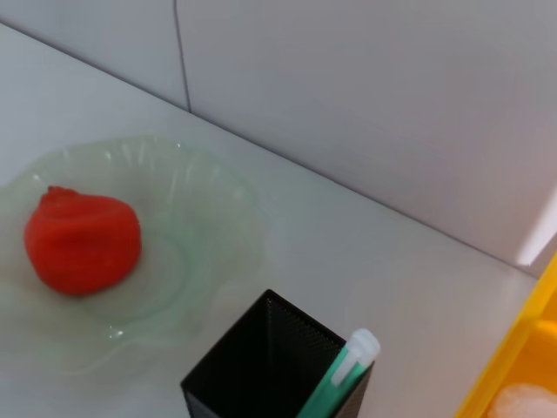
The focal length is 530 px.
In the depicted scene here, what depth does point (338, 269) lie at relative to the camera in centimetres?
44.7

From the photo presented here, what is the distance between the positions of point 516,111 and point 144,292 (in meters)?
0.308

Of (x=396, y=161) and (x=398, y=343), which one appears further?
(x=396, y=161)

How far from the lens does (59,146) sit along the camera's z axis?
0.542 meters

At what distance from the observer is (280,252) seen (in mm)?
458

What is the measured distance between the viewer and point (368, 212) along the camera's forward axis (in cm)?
49.1

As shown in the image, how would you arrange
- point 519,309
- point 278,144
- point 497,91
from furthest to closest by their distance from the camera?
point 278,144
point 519,309
point 497,91

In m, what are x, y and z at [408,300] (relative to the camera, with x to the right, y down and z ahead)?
(0.100, 0.073, 0.428)

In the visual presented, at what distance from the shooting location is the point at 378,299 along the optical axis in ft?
1.405

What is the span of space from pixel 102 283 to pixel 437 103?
29.0 centimetres

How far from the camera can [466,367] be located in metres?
0.389

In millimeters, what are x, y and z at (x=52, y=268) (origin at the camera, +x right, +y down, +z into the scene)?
(-170, 43, 390)

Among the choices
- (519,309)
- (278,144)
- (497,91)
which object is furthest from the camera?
(278,144)

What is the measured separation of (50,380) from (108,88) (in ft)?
1.159

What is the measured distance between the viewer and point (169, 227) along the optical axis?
1.534 ft

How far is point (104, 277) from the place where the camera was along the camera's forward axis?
410mm

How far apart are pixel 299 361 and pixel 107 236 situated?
0.176m

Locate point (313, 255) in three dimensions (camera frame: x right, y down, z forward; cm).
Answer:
(2.5, 3.9, 45.6)

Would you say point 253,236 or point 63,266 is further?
point 253,236

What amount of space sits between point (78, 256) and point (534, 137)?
33.7 cm

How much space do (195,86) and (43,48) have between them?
24.4 centimetres

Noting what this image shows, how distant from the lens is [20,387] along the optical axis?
37.3 cm
